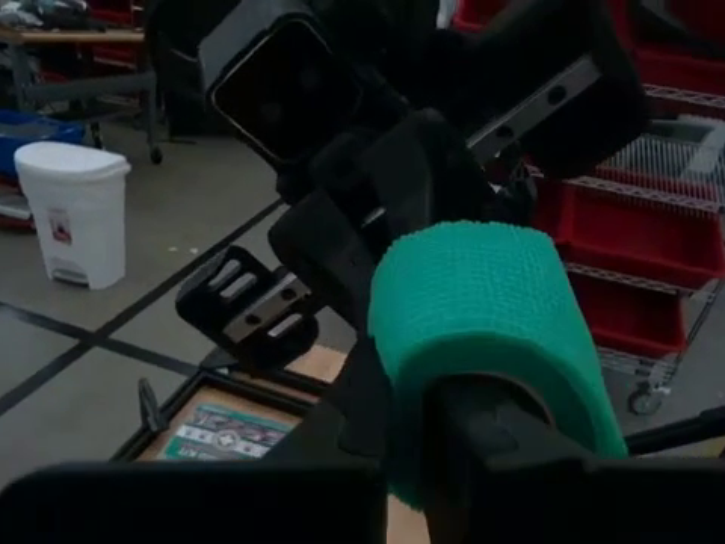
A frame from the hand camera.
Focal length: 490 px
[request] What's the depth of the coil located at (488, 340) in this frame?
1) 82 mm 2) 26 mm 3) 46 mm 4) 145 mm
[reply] 1) 82 mm
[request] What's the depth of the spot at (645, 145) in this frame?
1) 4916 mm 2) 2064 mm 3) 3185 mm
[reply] 2) 2064 mm
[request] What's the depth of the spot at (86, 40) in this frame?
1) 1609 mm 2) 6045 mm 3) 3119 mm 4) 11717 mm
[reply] 3) 3119 mm
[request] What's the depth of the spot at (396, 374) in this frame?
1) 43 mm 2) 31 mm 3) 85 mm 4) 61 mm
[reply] 3) 85 mm
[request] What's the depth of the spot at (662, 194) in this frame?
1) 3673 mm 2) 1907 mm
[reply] 2) 1907 mm
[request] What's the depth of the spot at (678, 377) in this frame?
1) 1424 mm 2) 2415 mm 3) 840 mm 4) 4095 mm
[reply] 2) 2415 mm
